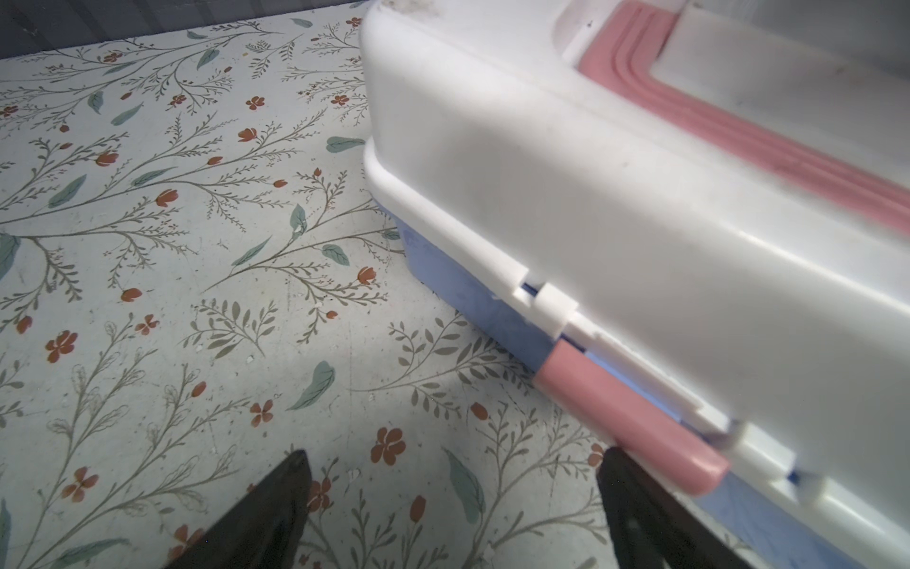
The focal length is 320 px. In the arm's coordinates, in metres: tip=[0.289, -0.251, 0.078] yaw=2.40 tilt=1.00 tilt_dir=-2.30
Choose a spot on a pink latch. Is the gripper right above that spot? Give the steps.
Pink latch: at (631, 418)
Spot straight below the gripper: (453, 476)
Error right in the picture ≈ 0.049 m
Error up in the picture ≈ 0.011 m
Picture right, in the arm's axes = (cos(yaw), sin(yaw)) = (cos(2.40), sin(2.40)) = (-0.737, 0.675)
Picture up, in the arm's axes = (-sin(yaw), cos(yaw)) = (-0.675, -0.737)
Move = error right · picture right + error up · picture up = 0.049 · (-0.737, 0.675) + 0.011 · (-0.675, -0.737) = (-0.044, 0.025) m
New position = tip + move = (0.289, -0.251) + (-0.044, 0.025) = (0.245, -0.226) m
Length of the move = √((-0.044)² + 0.025²) = 0.051 m
Lined up (within 0.02 m)? 0.051 ≥ 0.02, so no
